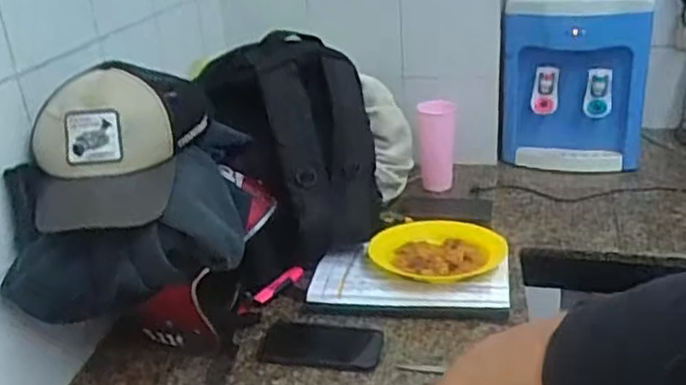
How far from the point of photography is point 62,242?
2.433 ft

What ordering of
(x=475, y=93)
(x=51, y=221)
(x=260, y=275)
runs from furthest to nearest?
(x=475, y=93)
(x=260, y=275)
(x=51, y=221)

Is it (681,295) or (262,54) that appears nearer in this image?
(681,295)

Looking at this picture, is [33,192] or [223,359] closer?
[33,192]

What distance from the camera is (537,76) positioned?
1.331m

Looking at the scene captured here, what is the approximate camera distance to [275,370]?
0.881 m

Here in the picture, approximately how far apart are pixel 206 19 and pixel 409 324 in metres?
0.819

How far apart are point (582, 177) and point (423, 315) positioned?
0.550 metres

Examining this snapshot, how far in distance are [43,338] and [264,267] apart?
31.8 centimetres

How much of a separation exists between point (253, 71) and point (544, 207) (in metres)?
0.581

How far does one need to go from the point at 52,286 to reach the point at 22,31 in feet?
2.931

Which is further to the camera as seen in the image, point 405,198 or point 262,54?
point 405,198

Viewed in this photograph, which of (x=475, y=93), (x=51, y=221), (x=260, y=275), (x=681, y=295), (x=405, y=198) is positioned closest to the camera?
(x=681, y=295)

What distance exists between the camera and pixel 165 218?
2.480ft

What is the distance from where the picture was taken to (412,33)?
136.7 centimetres

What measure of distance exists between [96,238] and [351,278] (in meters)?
0.416

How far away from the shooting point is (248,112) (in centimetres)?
99.0

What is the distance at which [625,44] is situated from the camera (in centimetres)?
131.9

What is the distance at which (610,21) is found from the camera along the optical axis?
1255 millimetres

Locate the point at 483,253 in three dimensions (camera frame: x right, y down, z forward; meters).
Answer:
(0.223, 0.097, 1.071)

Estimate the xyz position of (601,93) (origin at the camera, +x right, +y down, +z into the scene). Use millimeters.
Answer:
(506, -194, 1316)

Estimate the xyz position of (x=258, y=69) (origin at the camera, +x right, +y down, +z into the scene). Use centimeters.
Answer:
(-13.0, -19.1, 104.7)

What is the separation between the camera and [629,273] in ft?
3.590
